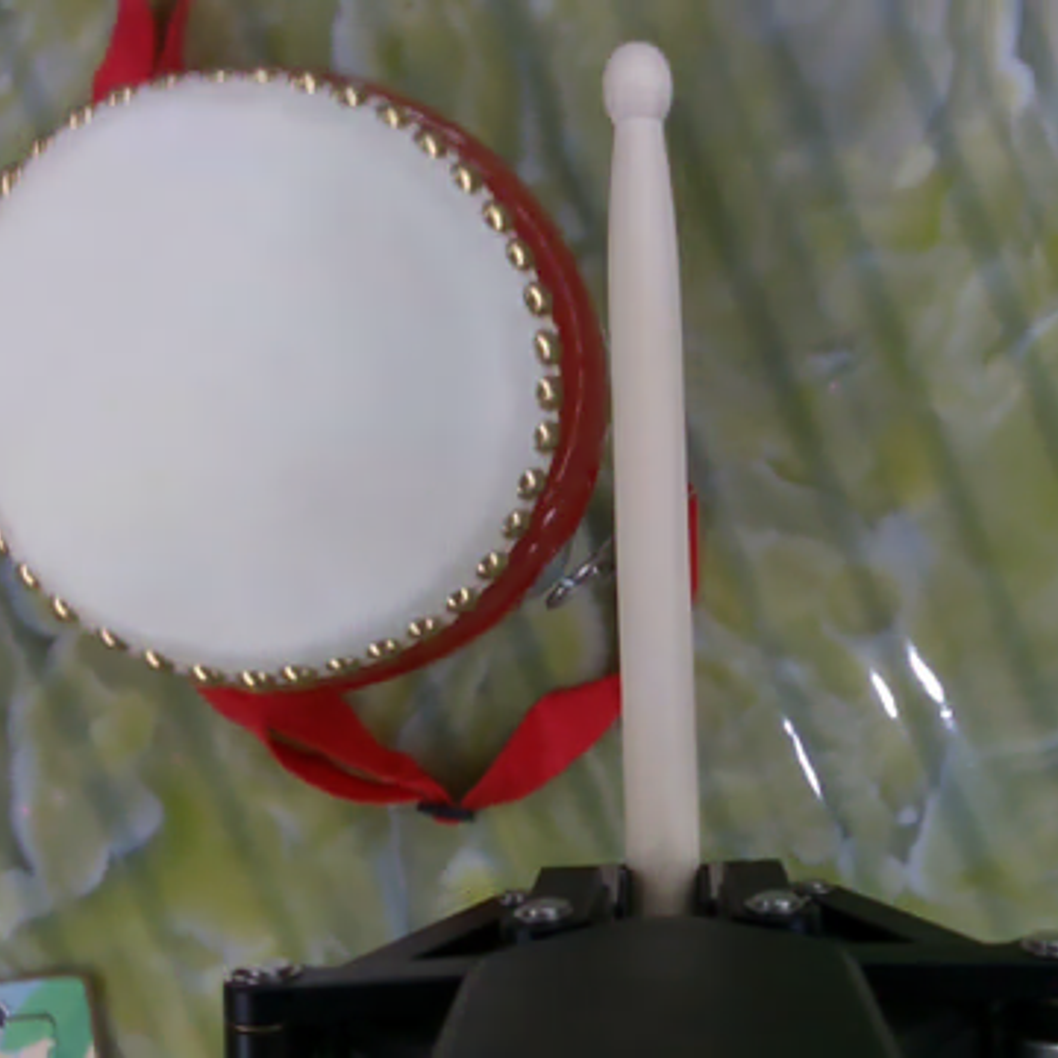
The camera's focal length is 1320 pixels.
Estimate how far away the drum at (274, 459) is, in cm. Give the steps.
True size ~ 16.3 cm
Opposite edges: (274, 72), (274, 689)
Size in the image = 689 - 72 = 617 px
Depth = focal length * true size / size in the image = 1320 * 16.3 / 617 = 34.9 cm
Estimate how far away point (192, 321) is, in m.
0.35
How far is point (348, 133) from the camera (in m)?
0.34
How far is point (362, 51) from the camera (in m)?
0.45
